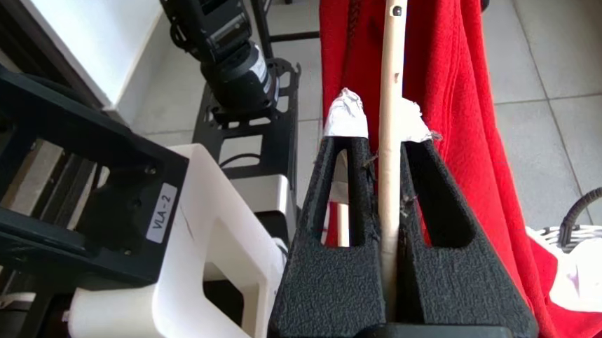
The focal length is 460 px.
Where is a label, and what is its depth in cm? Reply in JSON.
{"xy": [160, 221], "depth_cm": 28.3}
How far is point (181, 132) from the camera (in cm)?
134.0
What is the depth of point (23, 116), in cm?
26.8
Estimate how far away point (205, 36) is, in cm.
51.3
